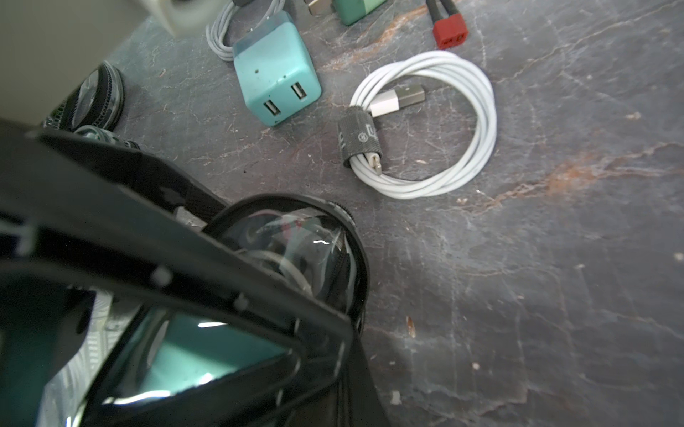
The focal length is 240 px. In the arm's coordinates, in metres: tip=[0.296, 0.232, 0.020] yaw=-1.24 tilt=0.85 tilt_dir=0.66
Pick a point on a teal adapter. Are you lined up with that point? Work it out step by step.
Teal adapter: at (274, 66)
Where the gripper would land if lowered straight down: (346, 339)
Error right in the picture: about -0.029 m
Error up in the picture: about 0.124 m
Picture right, in the arm's axes = (cos(yaw), sin(yaw)) = (cos(-1.24), sin(-1.24)) = (0.325, -0.946)
Picture up, in the arm's axes = (-sin(yaw), cos(yaw)) = (0.946, 0.325)
Move = error right * picture right + error up * picture up = -0.029 * (0.325, -0.946) + 0.124 * (0.946, 0.325) = (0.108, 0.068) m
Target = tip + move = (0.296, 0.232) + (0.108, 0.068) = (0.404, 0.300) m
Distance to move = sqrt(0.108^2 + 0.068^2) = 0.128 m
Lined up (within 0.02 m)? 0.128 >= 0.02, so no
